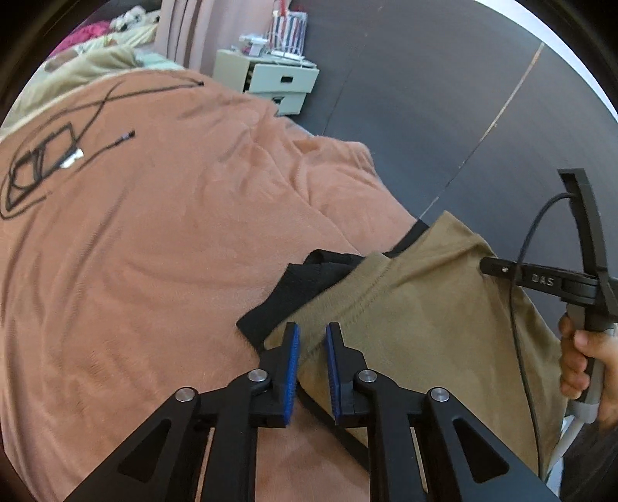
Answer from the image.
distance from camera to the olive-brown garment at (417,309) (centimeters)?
Its depth is about 15.9 cm.
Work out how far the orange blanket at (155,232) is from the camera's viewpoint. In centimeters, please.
I'd estimate 16.8 cm.
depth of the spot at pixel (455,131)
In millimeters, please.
It's about 721 mm away.
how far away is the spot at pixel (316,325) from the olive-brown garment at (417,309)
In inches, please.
They're about 3.1 in apart.
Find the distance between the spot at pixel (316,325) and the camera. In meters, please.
Close to 0.131 m.
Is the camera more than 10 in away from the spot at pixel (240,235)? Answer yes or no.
No
